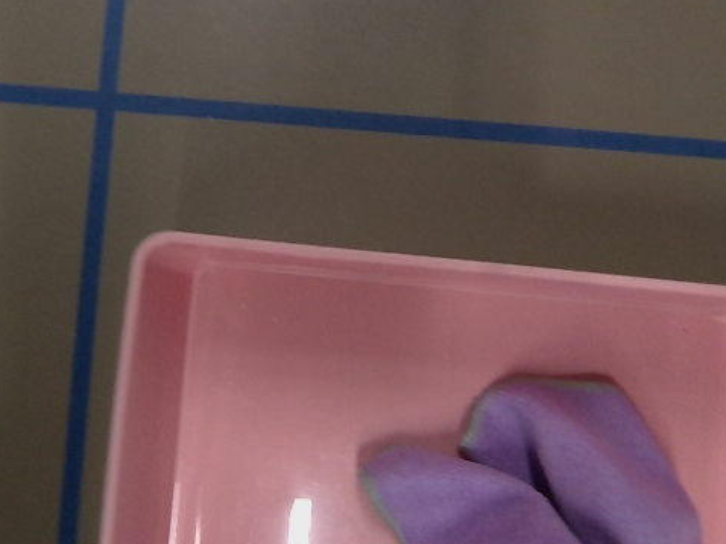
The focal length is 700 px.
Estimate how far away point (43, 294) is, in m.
0.37
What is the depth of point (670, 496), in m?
0.35
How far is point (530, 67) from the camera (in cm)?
37.8
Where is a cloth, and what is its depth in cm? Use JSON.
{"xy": [561, 499], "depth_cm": 34.3}
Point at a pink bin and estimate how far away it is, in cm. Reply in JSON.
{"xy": [277, 362], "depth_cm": 36.3}
